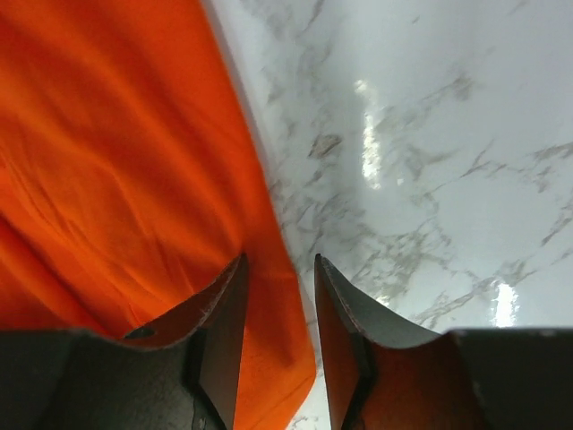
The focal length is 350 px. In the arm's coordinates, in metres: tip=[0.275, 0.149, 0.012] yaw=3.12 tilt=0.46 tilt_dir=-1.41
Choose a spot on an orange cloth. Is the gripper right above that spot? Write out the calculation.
Orange cloth: at (134, 190)
Going straight down, the gripper lands at: (280, 263)
Offset right in the image ≈ -0.057 m
Offset up in the image ≈ 0.033 m
Image right, in the arm's axes = (cos(yaw), sin(yaw)) = (cos(3.12), sin(3.12)) = (-1.000, 0.022)
Image up, in the arm's axes = (-sin(yaw), cos(yaw)) = (-0.022, -1.000)
Move = offset right * image right + offset up * image up = -0.057 * (-1.000, 0.022) + 0.033 * (-0.022, -1.000) = (0.056, -0.034) m
Target = tip + move = (0.275, 0.149) + (0.056, -0.034) = (0.331, 0.115) m
Distance to move = sqrt(0.056^2 + (-0.034)^2) = 0.066 m
Lined up (within 0.02 m)? 0.066 >= 0.02, so no
